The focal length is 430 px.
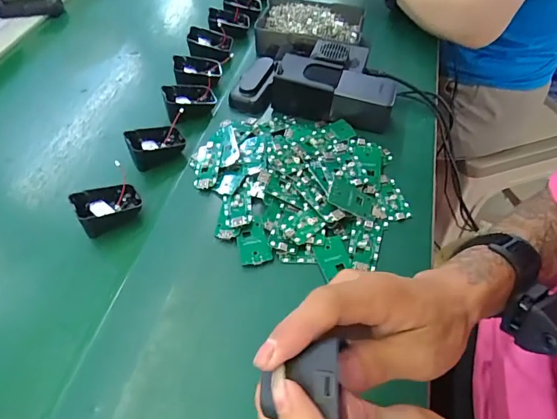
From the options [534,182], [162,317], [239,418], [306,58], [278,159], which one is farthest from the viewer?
[534,182]

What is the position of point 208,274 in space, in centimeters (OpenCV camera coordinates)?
(-7.0, 6.5, 42.8)

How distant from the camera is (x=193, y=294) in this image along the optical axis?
41.5 cm

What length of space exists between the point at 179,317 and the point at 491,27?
0.608 metres

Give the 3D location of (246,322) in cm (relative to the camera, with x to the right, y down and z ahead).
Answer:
(-3.0, 10.7, 40.7)

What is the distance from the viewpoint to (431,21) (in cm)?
68.0

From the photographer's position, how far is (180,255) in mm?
437

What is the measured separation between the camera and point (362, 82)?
21.87 inches

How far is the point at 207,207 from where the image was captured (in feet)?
1.580

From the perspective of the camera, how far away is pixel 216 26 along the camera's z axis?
27.20 inches

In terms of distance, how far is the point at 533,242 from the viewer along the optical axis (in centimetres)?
34.3

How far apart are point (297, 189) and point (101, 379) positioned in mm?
262

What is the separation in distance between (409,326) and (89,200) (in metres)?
0.374

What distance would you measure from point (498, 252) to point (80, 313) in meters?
0.839

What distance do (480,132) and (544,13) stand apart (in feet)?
0.735

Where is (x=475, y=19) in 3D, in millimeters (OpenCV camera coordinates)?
(298, -288, 644)

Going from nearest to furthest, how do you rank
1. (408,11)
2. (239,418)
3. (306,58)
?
1. (239,418)
2. (306,58)
3. (408,11)

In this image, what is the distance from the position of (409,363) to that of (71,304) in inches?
32.85

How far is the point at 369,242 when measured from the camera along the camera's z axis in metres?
0.455

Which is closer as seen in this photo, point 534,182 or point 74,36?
point 74,36

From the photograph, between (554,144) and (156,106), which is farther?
(554,144)

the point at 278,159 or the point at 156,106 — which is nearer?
the point at 278,159

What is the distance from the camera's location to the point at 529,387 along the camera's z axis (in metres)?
0.422
